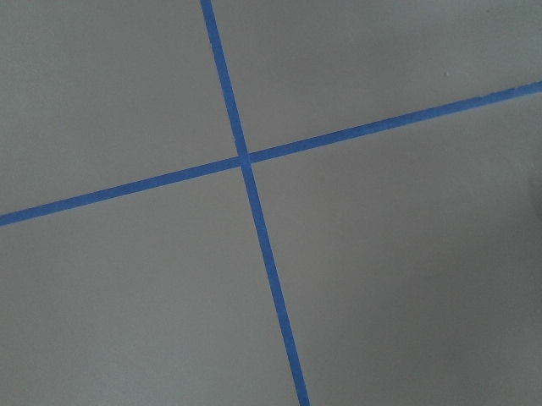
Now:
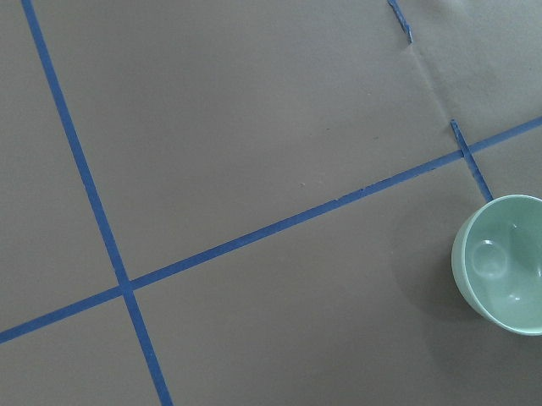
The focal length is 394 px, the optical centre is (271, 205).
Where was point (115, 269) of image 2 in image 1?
[236, 139]
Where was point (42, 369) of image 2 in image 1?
[162, 224]
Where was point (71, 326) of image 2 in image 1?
[190, 188]
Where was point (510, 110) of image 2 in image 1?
out of view
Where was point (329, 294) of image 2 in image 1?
[452, 199]
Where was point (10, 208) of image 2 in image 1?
[137, 61]
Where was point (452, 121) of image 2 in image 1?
out of view
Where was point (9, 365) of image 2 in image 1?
[132, 216]
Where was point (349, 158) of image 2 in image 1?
[506, 50]
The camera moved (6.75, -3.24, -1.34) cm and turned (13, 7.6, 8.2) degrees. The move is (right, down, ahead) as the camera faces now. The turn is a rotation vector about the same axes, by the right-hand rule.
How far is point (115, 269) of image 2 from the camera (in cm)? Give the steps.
Match in image 1: (236, 139)
Lens distortion: small
Without the rotation = (236, 139) rotated by (-13, -7.6, -8.2) degrees = (180, 238)
Disparity in x = 180 − 115 = 65 px
Pixels from centre = 180 − 271 = -91 px
Depth = (focal length × move right − pixels from centre × move ahead) / disparity = (394 × 6.75 − (-91) × (-1.34)) / 65 = (2659.5 − 121.94) / 65 = 2537.56 / 65 = 39.0 cm
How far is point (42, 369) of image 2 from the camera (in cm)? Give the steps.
Match in image 1: (162, 224)
Lens distortion: small
Without the rotation = (162, 224) rotated by (-13, -7.6, -8.2) degrees = (108, 340)
Disparity in x = 108 − 42 = 66 px
Pixels from centre = 108 − 271 = -163 px
Depth = (focal length × move right − pixels from centre × move ahead) / disparity = (394 × 6.75 − (-163) × (-1.34)) / 66 = (2659.5 − 218.42) / 66 = 2441.08 / 66 = 37.0 cm
